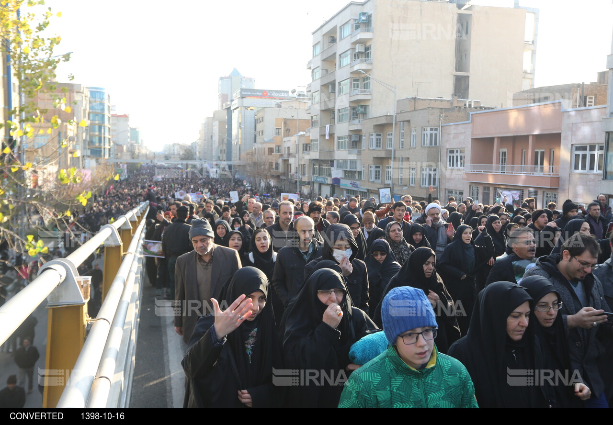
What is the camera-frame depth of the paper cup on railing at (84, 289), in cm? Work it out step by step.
Edges: (84, 276), (84, 302)
Physical span across the line of sight ≈ 14.4 cm
Span in pixels = 302 - 276 = 26 px
Focal length ≈ 540 px
Distance from the camera = focal length · physical span / span in pixels = 540 · 14.4 / 26 = 299.1 cm
